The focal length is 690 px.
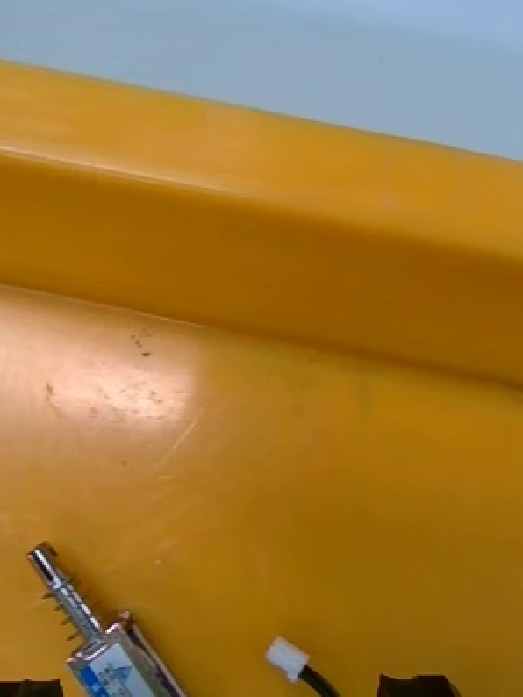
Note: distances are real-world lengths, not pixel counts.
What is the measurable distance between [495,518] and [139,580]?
82 mm

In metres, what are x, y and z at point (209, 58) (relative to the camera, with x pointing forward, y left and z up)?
(0.183, 0.014, 0.076)

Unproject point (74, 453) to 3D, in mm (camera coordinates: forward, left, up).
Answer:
(156, 43, -24)

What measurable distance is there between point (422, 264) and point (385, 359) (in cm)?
5.5

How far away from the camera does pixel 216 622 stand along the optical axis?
0.151m

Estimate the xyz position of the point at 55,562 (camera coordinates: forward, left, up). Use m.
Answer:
(0.144, 0.044, -0.046)

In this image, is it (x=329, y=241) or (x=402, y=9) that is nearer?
(x=329, y=241)

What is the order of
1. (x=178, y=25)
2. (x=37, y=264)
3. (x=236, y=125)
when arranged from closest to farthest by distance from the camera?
(x=236, y=125), (x=37, y=264), (x=178, y=25)

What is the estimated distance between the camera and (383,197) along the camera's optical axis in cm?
10.2

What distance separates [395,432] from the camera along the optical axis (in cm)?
16.1

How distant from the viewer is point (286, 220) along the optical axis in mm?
104

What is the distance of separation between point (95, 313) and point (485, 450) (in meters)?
0.097

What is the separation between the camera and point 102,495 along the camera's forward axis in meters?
0.155

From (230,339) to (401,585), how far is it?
2.68 inches

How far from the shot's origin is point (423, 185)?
0.102 m

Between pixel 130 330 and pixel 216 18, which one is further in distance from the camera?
pixel 216 18

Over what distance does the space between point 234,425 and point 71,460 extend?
0.038 metres

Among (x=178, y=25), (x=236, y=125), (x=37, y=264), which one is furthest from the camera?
(x=178, y=25)

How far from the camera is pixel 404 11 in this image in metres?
0.189

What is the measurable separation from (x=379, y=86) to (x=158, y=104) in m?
0.099

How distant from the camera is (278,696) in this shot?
14.8 centimetres

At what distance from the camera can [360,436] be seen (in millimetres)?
161

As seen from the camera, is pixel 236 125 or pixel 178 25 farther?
pixel 178 25
